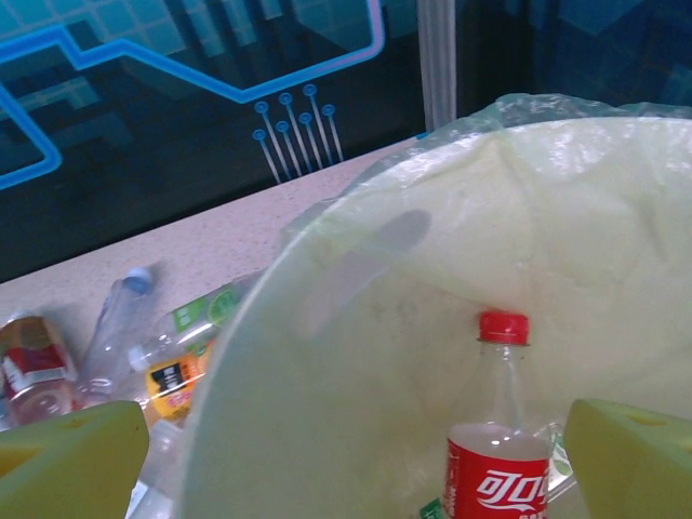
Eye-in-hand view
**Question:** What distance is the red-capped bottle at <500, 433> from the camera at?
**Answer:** roughly 0.241 metres

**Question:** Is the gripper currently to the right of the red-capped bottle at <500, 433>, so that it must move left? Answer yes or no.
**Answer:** no

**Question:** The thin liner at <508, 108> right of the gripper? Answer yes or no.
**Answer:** yes

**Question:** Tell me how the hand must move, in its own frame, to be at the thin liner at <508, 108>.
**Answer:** 0.068 metres right, 0.052 metres up and 0.127 metres forward

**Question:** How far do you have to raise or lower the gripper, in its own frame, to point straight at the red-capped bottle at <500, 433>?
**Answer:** 0.121 metres down

